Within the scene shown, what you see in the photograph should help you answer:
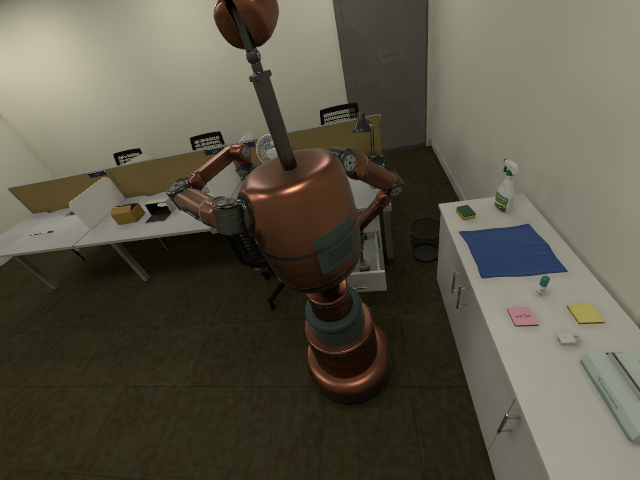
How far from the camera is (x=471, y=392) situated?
145.4 cm

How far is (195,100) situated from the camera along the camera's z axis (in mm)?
3795

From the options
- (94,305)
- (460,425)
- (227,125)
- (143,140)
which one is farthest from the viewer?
(143,140)

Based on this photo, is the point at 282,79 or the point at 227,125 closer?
the point at 282,79

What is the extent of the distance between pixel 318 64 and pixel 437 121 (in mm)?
1599

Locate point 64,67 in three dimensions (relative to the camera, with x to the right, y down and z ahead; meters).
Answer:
(-3.331, -2.249, 3.678)

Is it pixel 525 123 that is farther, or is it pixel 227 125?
pixel 227 125

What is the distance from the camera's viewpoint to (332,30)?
316.5 cm

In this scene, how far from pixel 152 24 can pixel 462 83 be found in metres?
3.489

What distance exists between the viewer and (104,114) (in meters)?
4.037

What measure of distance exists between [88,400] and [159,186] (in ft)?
5.948

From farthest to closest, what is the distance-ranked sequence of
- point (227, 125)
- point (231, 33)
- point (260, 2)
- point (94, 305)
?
point (227, 125), point (94, 305), point (231, 33), point (260, 2)

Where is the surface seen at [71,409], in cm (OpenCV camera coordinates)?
(-176.8, 120.6, 200.8)

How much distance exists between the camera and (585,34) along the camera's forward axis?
3.451 feet

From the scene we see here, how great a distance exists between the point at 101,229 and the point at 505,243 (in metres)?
2.942

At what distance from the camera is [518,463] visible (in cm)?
94.7

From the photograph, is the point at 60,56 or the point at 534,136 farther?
the point at 60,56

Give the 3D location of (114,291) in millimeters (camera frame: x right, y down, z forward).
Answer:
(-2150, 539, 2951)

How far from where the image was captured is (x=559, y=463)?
0.740 metres

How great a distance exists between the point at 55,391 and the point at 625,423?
10.602ft

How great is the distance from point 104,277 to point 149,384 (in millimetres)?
1793

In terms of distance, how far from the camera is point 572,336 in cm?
94.4

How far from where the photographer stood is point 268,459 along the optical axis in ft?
4.972
